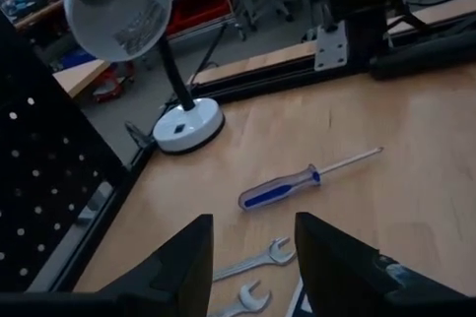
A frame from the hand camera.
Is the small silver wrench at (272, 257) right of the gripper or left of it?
Confirmed: right.
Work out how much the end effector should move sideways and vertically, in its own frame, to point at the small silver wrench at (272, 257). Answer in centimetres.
Move 3.8 centimetres right and 13.2 centimetres down.
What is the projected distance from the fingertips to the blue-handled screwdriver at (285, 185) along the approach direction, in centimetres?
Around 23.8 centimetres forward.
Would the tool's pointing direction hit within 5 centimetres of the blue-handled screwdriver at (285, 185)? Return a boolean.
false
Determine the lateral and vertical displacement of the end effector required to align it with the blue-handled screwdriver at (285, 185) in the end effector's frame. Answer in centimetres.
Go 5.9 centimetres right and 8.2 centimetres down.
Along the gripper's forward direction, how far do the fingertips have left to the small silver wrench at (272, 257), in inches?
Roughly 6.7 inches ahead of the tips.
